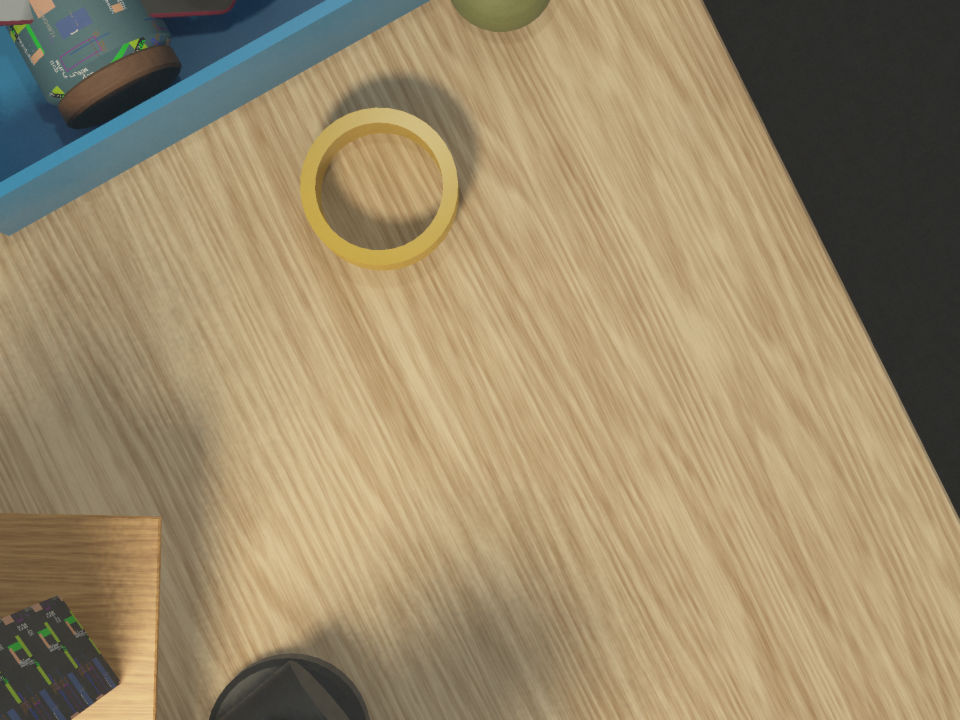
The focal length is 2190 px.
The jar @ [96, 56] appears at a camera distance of 1.26 metres.
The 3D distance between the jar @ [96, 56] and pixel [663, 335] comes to 0.38 metres.
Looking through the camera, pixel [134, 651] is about 1.16 metres away.
